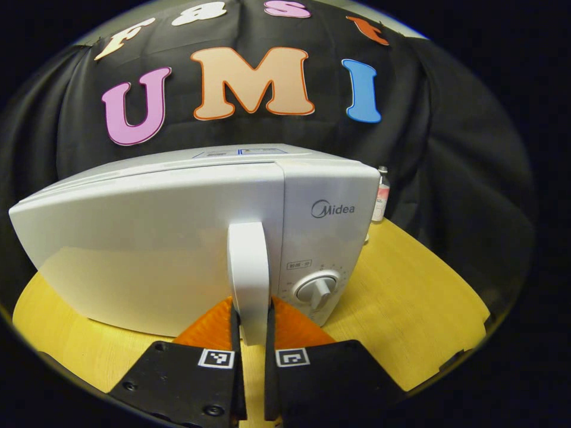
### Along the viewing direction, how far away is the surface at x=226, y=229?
About 10.6 centimetres.

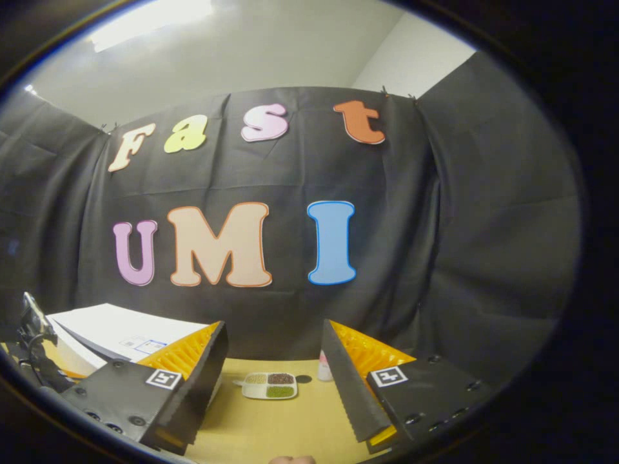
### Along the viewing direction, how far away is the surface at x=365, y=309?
About 66.0 centimetres.

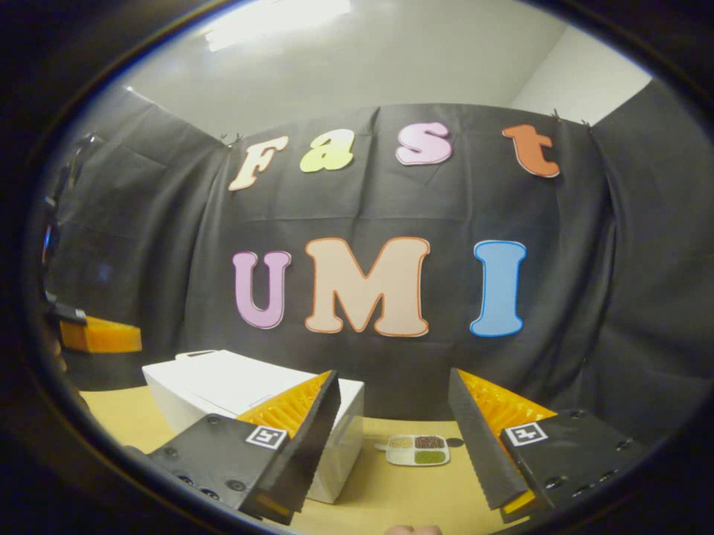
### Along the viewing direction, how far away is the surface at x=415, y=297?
About 62.9 centimetres.

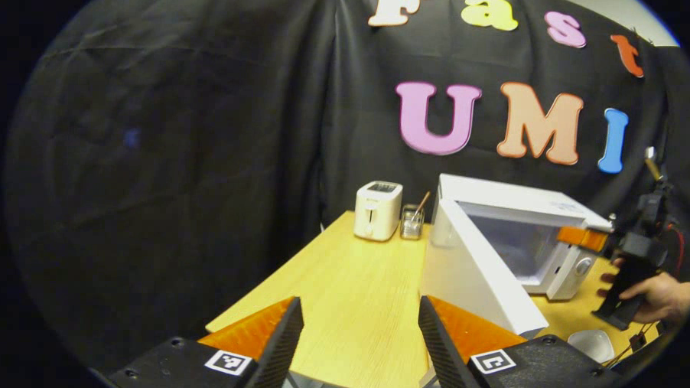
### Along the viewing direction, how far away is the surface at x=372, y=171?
About 92.8 centimetres.

